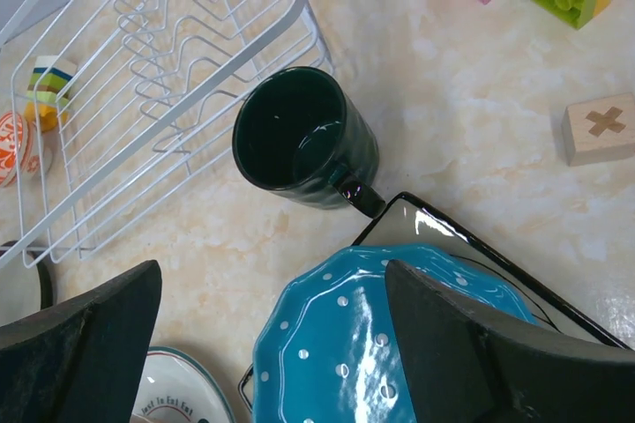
Of the two objects the dark green mug and the rack located at (172, 57), the farther one from the fingertips is the rack.
the depth move for the blue white-dotted plate located at (328, 367) to reach the rack located at (172, 57), relative to the camera, is farther
If the rack located at (172, 57) were picked up and set down at the blue white-dotted plate located at (328, 367), it would have traveled across the image to the right.
In image terms, the vertical direction the dark green mug must move to reach the blue white-dotted plate located at (328, 367) is down.
